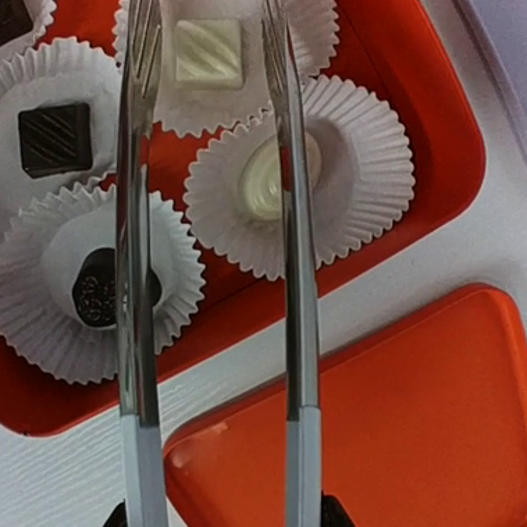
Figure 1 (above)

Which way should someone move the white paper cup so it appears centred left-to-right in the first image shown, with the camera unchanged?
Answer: right
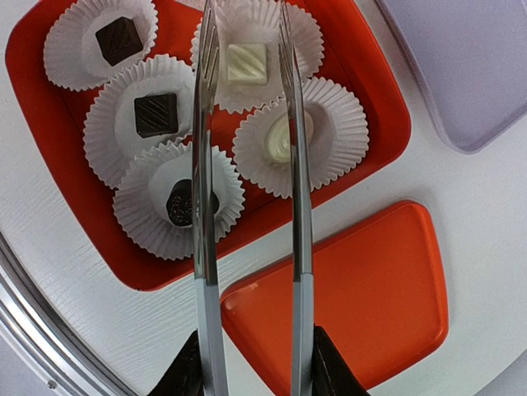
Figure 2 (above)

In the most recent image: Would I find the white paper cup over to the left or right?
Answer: left
